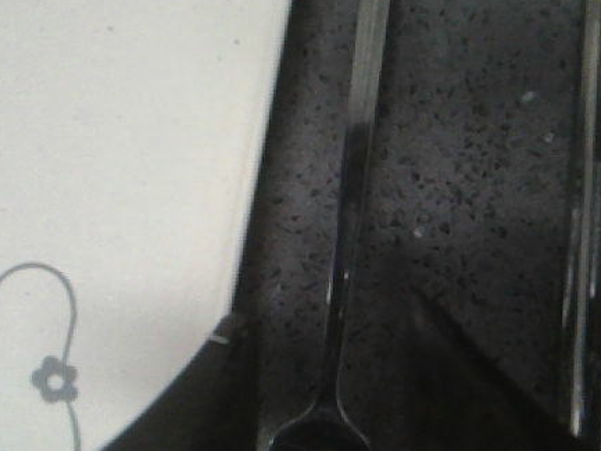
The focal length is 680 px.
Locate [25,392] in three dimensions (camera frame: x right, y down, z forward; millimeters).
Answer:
(-68, 41, 178)

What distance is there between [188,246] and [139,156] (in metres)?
0.03

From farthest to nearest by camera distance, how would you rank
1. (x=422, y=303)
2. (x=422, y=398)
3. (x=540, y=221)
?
(x=540, y=221) > (x=422, y=303) > (x=422, y=398)

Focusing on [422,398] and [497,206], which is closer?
[422,398]

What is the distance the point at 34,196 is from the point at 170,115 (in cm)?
4.0

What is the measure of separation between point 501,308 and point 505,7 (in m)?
0.08

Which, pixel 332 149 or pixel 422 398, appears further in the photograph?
pixel 332 149

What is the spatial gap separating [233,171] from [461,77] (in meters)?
0.06

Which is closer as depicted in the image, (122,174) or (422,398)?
(422,398)

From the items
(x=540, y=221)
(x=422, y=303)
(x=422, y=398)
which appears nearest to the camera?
(x=422, y=398)

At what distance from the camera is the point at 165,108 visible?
17.6 centimetres

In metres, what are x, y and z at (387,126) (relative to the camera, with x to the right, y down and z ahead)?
(0.022, -0.025, 0.173)

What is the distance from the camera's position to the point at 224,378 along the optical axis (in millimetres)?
92

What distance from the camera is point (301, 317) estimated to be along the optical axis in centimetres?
17.4

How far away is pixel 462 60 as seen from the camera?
0.565 ft

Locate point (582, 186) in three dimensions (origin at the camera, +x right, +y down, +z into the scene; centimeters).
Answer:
(7.0, -1.0, 16.9)

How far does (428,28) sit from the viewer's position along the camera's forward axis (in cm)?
17.3

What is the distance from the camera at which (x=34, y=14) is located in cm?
17.8

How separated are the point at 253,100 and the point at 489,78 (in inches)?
2.38

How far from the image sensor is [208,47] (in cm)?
17.5

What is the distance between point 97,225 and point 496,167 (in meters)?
0.10

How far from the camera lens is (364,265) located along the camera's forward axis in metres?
0.17

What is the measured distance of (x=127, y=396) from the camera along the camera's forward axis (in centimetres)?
17.6
